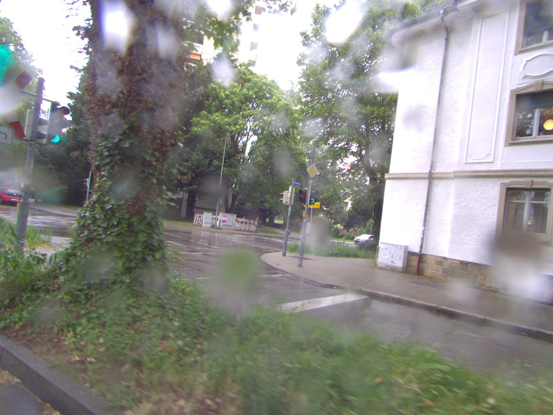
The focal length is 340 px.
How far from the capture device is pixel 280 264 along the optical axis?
13.1m

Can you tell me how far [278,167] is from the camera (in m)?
40.2

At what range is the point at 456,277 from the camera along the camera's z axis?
11564mm

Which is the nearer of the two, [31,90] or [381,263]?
[31,90]

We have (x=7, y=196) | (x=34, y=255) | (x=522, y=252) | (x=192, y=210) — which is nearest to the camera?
(x=34, y=255)

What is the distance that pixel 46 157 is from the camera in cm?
686

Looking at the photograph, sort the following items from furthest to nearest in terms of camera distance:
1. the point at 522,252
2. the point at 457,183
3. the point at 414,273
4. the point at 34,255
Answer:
1. the point at 414,273
2. the point at 457,183
3. the point at 522,252
4. the point at 34,255

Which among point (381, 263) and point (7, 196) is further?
point (7, 196)

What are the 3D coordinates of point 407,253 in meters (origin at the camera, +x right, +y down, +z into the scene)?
(5.19, 1.74, 13.21)

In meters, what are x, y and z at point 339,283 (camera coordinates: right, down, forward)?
(1.88, 2.18, 10.01)

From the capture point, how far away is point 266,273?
33.9ft

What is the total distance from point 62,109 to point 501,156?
12.3m

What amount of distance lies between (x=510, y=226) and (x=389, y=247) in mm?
4249

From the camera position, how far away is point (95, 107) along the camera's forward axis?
3395 centimetres

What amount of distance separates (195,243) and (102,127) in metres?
13.5

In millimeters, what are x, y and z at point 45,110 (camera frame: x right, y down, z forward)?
(-4376, -1765, 6776)

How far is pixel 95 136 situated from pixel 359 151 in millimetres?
23837

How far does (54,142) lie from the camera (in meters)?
6.96

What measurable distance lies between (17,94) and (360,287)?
8.74m

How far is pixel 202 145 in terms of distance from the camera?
33.3 meters

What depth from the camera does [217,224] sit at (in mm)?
32874

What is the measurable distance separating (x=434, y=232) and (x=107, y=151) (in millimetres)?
32516

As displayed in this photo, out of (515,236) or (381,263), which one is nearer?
(515,236)
